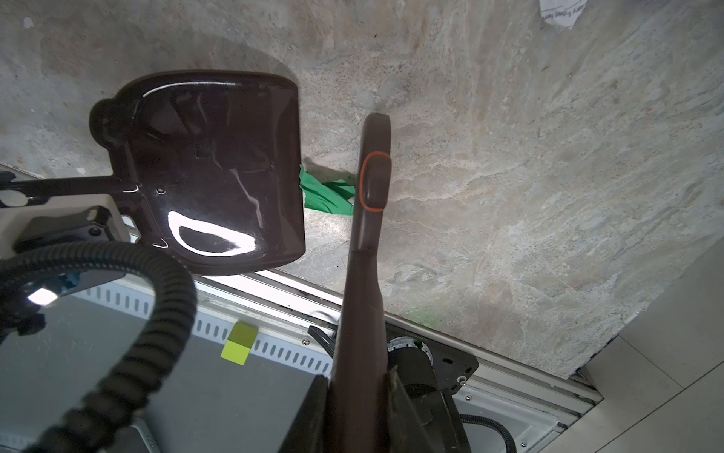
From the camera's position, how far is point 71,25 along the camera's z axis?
207mm

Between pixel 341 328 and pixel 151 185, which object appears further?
pixel 151 185

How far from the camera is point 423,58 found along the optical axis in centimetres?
21.4

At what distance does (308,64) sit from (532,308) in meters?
0.358

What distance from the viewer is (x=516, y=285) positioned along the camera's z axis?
305 mm

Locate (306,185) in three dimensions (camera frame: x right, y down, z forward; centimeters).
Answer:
(-4.2, -5.4, 24.8)

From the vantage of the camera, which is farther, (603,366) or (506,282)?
(603,366)

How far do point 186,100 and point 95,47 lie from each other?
11.0 centimetres

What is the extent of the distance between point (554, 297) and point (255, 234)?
354mm

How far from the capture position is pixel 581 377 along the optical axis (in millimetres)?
405

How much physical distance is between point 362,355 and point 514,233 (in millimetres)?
263

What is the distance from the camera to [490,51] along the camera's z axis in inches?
8.33

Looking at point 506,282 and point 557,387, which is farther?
point 557,387

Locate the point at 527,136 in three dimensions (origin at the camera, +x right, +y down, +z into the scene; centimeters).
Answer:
(16.7, -9.5, 23.7)

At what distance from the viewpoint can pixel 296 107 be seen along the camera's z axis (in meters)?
0.216

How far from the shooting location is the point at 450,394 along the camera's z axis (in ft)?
0.803

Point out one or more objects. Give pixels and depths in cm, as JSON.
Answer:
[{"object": "brush handle", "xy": [364, 313], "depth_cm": 10.1}]

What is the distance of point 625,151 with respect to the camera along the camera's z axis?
0.242m
